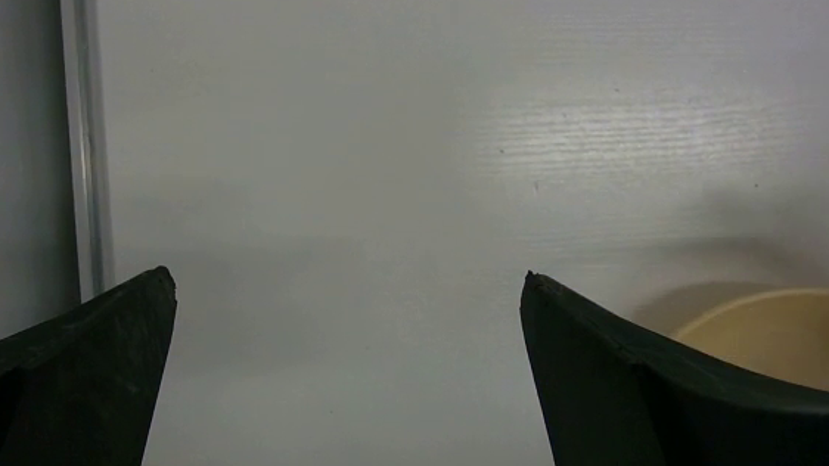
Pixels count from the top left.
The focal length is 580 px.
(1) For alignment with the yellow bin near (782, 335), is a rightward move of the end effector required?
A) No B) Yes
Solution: B)
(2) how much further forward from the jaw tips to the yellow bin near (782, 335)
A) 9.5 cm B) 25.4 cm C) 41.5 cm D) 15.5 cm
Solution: A)
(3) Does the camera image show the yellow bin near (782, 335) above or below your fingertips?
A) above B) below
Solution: B)
